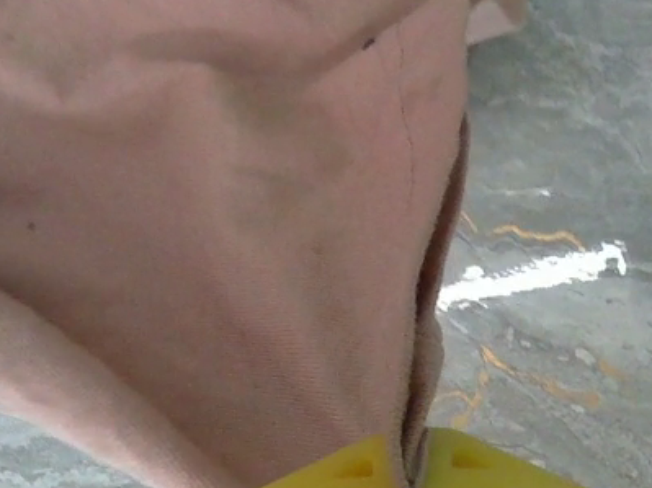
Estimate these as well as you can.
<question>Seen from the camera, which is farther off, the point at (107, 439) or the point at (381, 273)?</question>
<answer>Probably the point at (107, 439).</answer>
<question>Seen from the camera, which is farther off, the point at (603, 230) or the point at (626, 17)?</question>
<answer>The point at (603, 230) is deeper.</answer>
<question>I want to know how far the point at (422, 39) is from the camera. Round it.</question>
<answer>Approximately 14 cm.</answer>
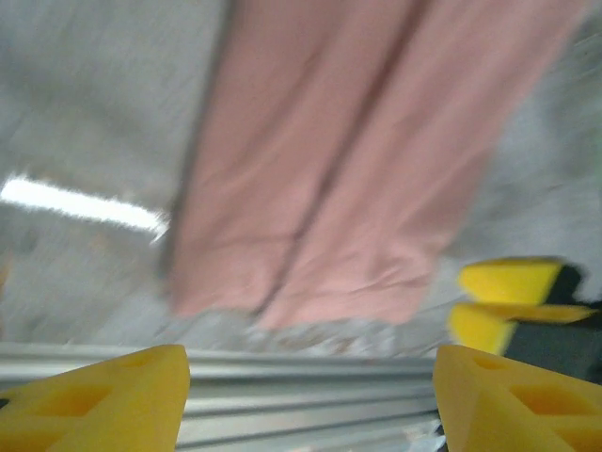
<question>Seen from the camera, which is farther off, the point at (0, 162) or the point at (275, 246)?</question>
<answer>Probably the point at (275, 246).</answer>
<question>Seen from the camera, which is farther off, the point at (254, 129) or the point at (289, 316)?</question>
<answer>The point at (289, 316) is deeper.</answer>
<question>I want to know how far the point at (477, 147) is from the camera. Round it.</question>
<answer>Approximately 24 cm.</answer>
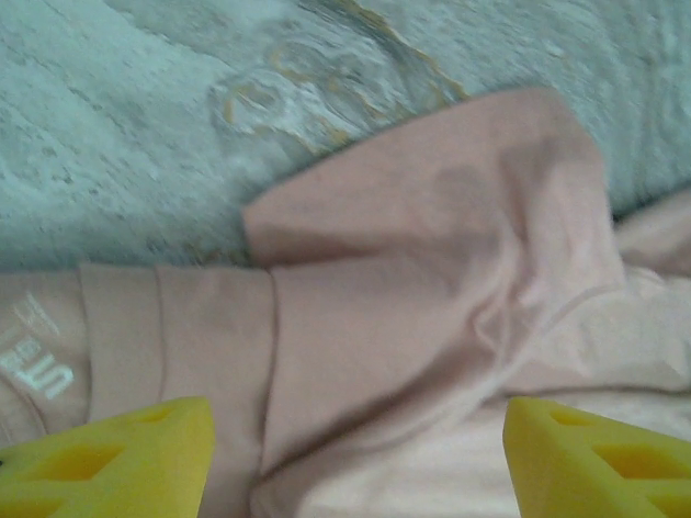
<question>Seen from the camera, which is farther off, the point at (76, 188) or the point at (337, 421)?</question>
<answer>Probably the point at (337, 421).</answer>
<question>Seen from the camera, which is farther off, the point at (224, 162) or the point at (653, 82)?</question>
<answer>The point at (653, 82) is deeper.</answer>
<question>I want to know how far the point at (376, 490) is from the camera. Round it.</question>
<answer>Approximately 24 cm.</answer>
